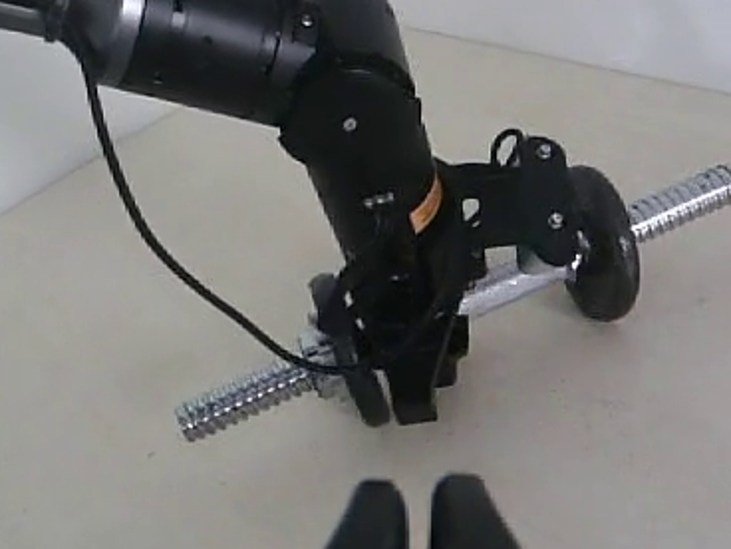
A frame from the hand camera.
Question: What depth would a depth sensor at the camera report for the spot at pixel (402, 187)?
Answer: About 40.7cm

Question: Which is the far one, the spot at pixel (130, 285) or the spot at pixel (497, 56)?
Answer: The spot at pixel (497, 56)

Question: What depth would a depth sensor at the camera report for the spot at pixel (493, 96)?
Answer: About 86.3cm

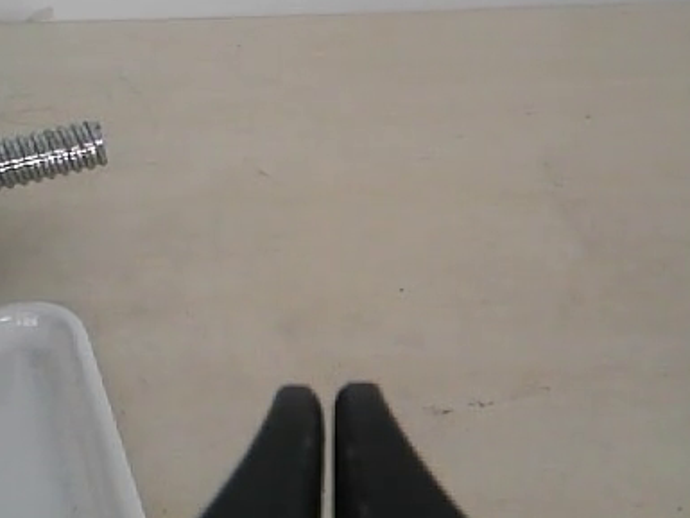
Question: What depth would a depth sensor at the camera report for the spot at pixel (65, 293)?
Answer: About 41.7cm

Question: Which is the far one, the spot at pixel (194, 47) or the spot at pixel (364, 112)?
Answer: The spot at pixel (194, 47)

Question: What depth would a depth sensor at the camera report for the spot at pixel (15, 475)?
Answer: About 33.5cm

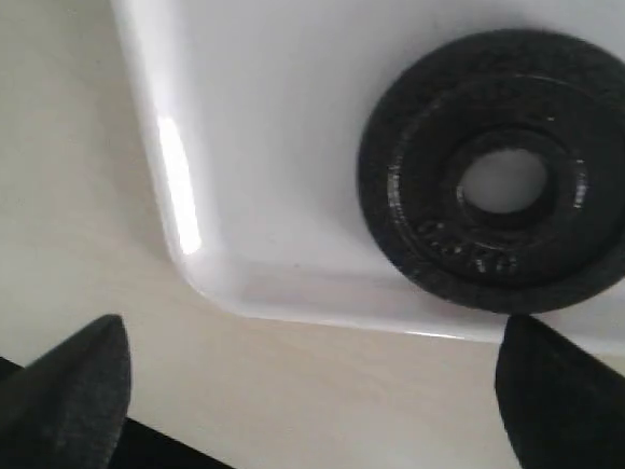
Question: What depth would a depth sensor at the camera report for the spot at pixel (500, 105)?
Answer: About 15.3cm

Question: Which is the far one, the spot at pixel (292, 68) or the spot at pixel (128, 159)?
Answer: The spot at pixel (128, 159)

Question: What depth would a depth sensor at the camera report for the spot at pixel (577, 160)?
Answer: About 15.6cm

